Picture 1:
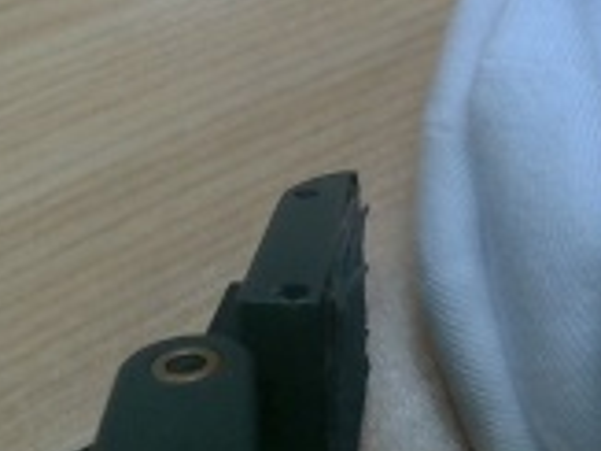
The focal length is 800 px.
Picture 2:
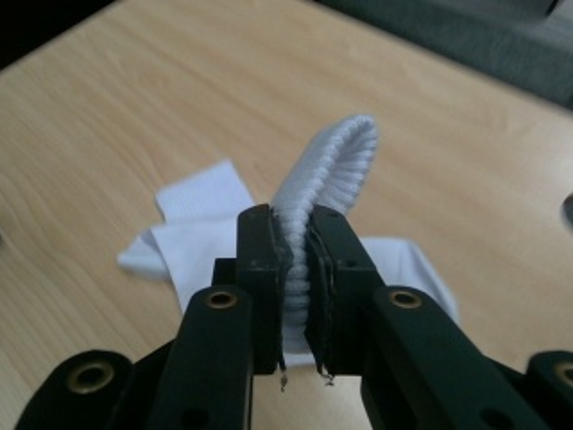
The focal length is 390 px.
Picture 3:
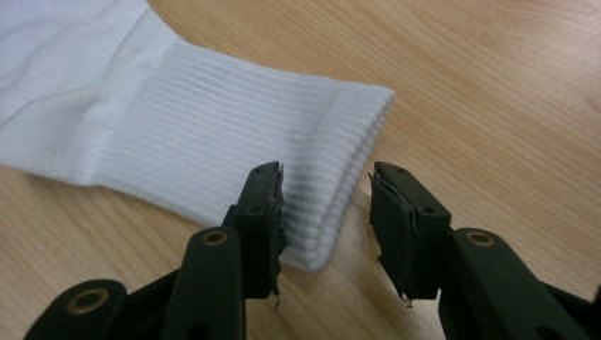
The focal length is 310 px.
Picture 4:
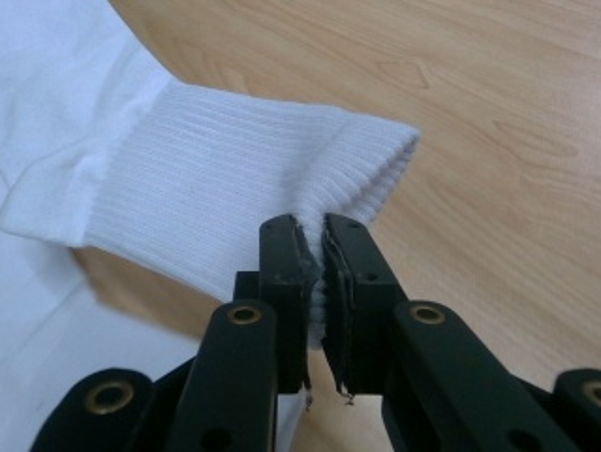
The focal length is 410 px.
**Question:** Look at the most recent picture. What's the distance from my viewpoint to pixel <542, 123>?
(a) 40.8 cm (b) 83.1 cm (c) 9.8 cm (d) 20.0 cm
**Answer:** d

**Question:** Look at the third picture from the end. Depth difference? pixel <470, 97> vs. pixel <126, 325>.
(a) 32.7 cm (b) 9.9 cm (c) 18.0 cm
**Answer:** b

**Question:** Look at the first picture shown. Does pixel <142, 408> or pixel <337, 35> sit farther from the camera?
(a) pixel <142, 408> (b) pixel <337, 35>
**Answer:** b

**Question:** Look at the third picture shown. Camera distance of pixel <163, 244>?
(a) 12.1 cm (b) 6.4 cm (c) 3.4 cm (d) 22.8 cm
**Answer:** a

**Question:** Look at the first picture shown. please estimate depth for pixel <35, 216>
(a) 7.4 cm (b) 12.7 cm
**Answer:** b

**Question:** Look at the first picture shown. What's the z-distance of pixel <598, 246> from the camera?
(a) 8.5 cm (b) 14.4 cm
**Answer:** a

